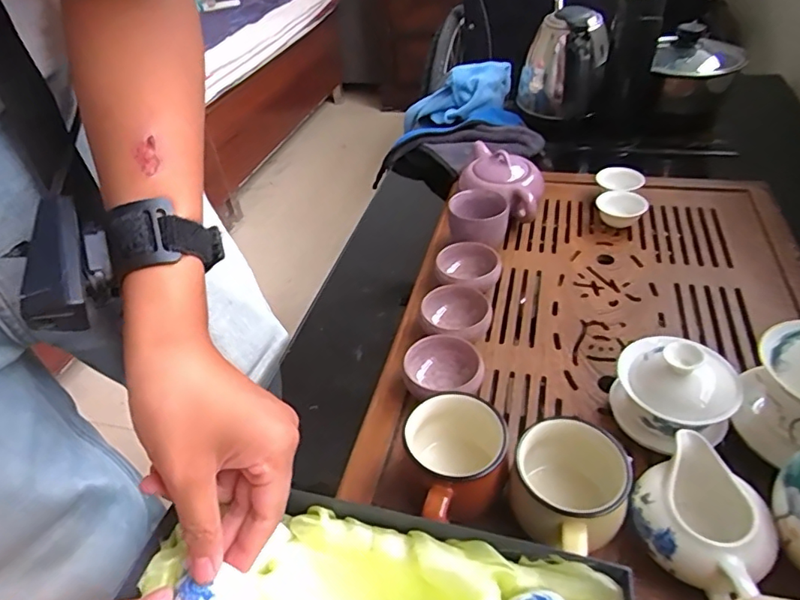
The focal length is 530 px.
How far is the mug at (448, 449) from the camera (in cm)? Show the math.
Edges: (456, 391), (456, 521)
Real size ≈ 9.0 cm
Size in the image = 521 - 391 = 130 px
Distance from the camera = focal length × real size / size in the image = 530 × 9.0 / 130 = 36.7 cm
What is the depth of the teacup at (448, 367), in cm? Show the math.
Edges: (402, 367), (484, 367)
Real size ≈ 6.9 cm
Size in the image = 484 - 402 = 82 px
Distance from the camera = focal length × real size / size in the image = 530 × 6.9 / 82 = 44.6 cm
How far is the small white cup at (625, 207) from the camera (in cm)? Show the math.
Edges: (596, 207), (649, 207)
Real size ≈ 6.2 cm
Size in the image = 649 - 596 = 53 px
Distance from the camera = focal length × real size / size in the image = 530 × 6.2 / 53 = 62.0 cm
